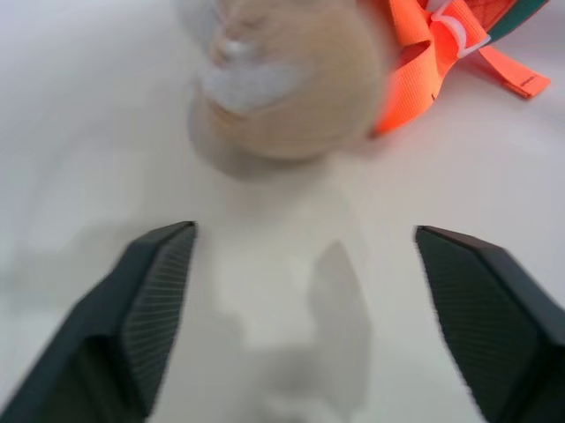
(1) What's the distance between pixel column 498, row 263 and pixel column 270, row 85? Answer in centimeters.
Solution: 9.0 cm
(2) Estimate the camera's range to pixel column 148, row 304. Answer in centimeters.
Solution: 6.7 cm
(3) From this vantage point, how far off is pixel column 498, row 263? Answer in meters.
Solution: 0.071 m
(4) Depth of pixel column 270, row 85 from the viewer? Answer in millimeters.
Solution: 122 mm
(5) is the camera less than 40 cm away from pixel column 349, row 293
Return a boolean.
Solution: true
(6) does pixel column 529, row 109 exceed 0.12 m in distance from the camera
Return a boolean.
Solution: true
